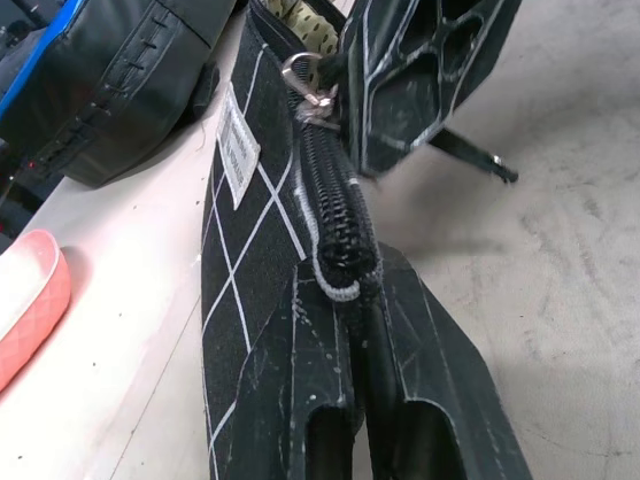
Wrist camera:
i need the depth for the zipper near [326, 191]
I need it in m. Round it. Estimated at 0.08 meters.
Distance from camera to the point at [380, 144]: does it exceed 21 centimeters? No.
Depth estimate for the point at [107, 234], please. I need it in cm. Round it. I'd estimate 35 centimeters.
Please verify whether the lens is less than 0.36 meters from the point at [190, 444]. Yes.
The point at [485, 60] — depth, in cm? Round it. Maybe 9 centimeters.
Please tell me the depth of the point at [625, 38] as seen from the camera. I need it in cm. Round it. About 17 centimeters.
